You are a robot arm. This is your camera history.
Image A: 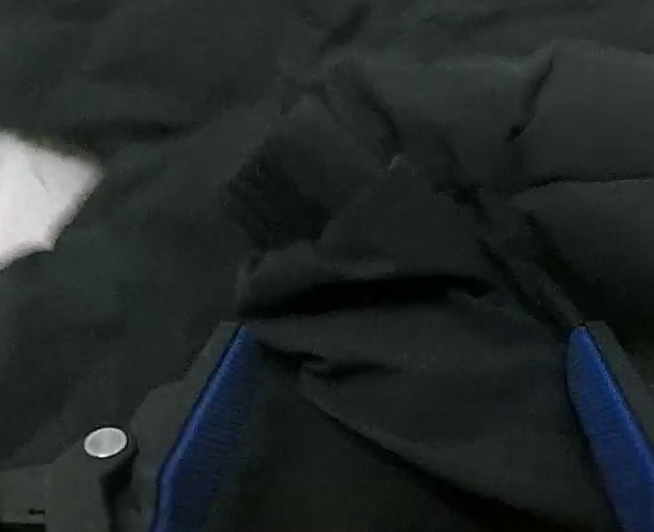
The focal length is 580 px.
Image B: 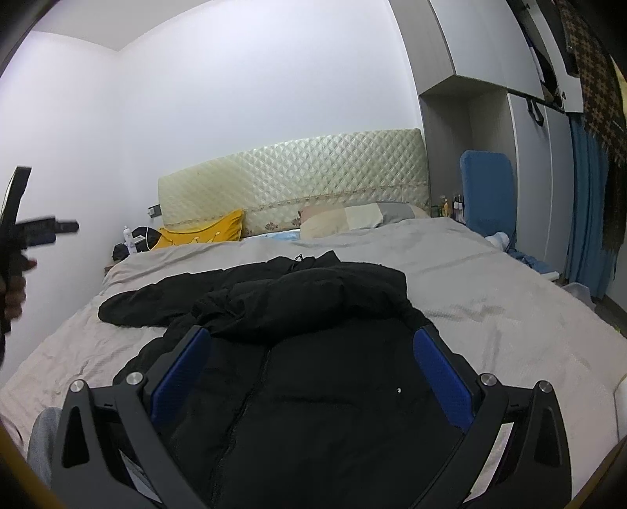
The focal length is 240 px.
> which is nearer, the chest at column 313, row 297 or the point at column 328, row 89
The chest at column 313, row 297
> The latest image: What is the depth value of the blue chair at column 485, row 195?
Roughly 88.3 cm
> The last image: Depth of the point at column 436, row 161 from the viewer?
Roughly 124.6 cm
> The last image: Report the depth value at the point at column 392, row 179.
Roughly 128.3 cm
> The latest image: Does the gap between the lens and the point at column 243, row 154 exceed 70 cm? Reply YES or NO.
YES
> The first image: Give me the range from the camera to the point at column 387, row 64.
Roughly 16.7 cm
